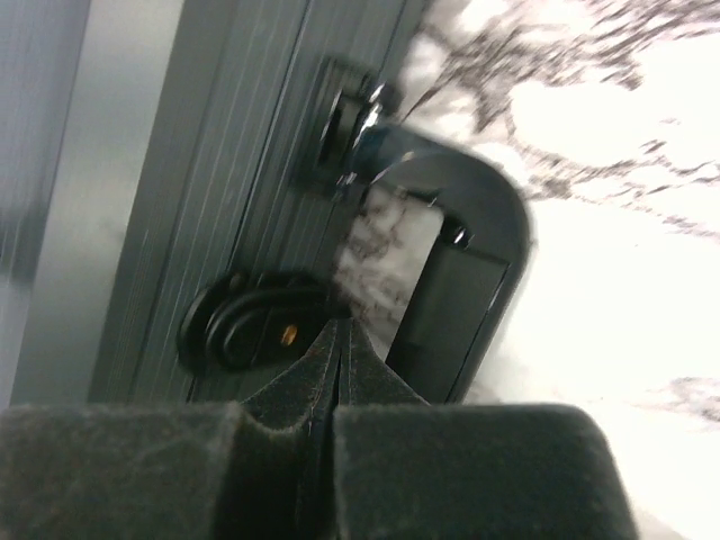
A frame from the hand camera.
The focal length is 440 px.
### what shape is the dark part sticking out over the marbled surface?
It's curved like a hook, with a rounded corner and a straight arm.

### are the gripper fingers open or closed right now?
The gripper looks closed, with its fingertips together.

### Tell me how far into the scene the spot at (242, 326) sits, measured from the camera.
118 millimeters.

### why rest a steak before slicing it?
Resting helps the meat hold onto more of its juices when it's cut.

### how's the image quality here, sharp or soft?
A bit soft and blurry

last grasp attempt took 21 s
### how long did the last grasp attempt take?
The last grasp attempt took 21 s.

